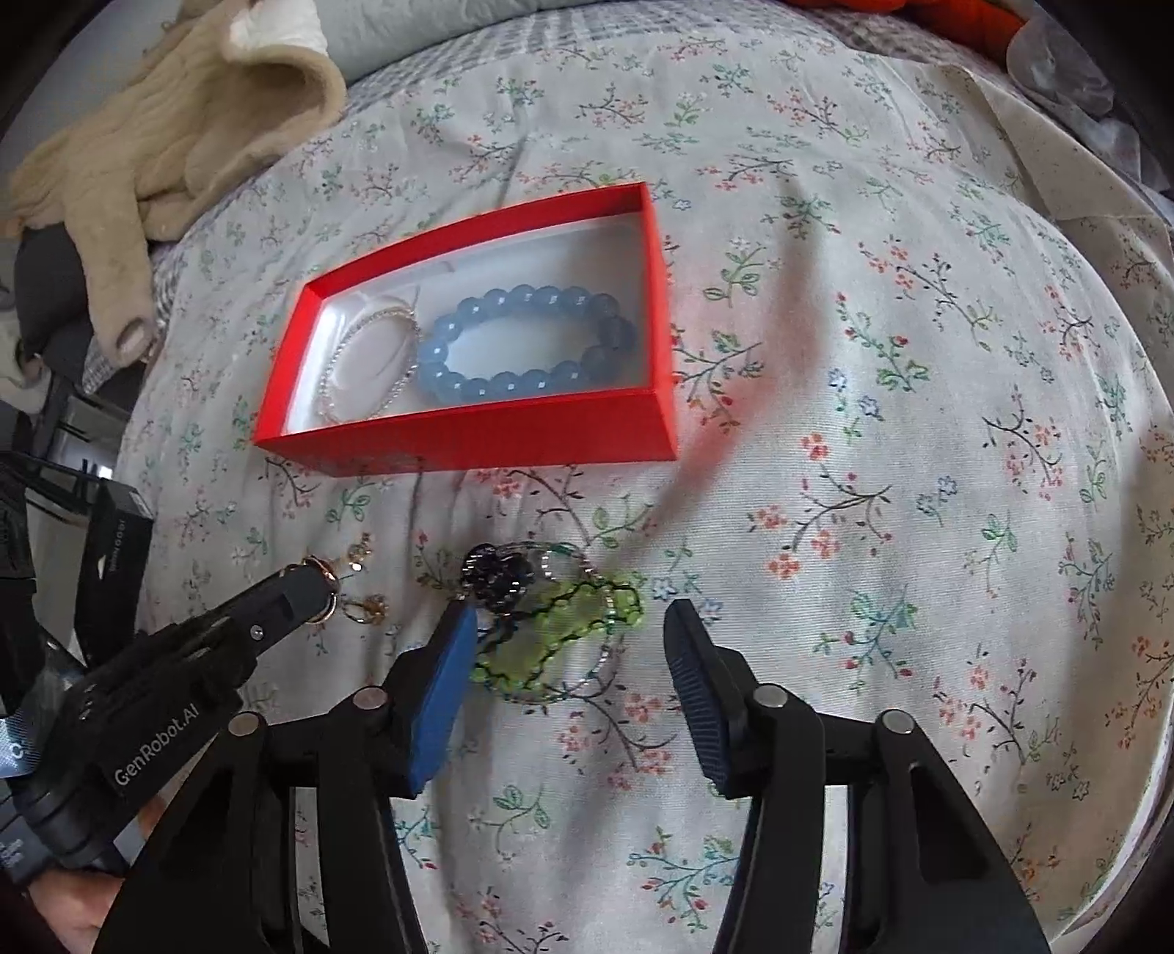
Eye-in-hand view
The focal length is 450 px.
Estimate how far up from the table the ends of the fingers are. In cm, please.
3.0 centimeters
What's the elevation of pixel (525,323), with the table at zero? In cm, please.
3.9 centimeters
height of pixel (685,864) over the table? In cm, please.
0.0 centimeters
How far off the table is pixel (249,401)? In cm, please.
0.0 centimeters
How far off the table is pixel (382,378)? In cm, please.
3.1 centimeters
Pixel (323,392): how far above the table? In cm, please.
2.9 centimeters
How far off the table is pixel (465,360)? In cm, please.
3.7 centimeters
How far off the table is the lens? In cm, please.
16.0 centimeters
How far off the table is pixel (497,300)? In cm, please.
4.3 centimeters
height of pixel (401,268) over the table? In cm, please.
4.4 centimeters
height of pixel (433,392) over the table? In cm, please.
3.6 centimeters
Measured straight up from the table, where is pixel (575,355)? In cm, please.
4.0 centimeters
